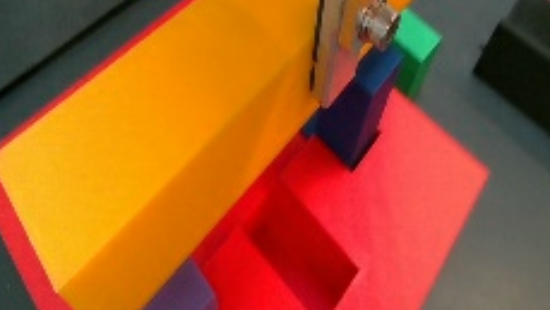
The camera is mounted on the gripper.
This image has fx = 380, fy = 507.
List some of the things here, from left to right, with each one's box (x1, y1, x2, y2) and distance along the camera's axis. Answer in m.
blue block: [315, 48, 401, 168]; 0.216 m
green block: [394, 10, 442, 99]; 0.304 m

